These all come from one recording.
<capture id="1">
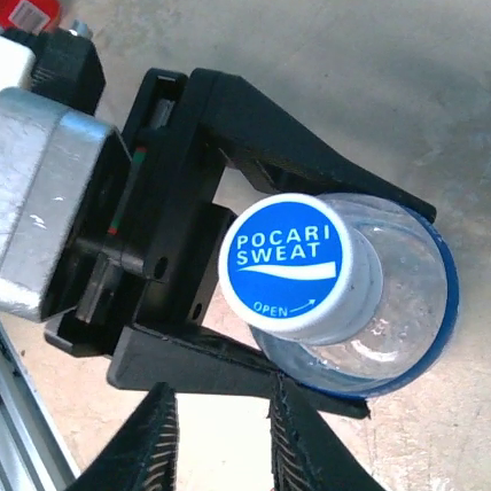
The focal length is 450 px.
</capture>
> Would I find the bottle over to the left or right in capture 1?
Right.
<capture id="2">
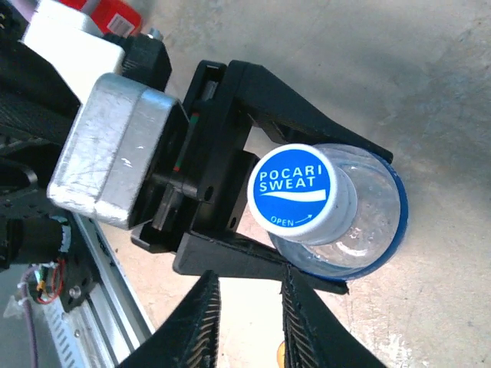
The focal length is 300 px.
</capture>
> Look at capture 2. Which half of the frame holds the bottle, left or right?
Right.
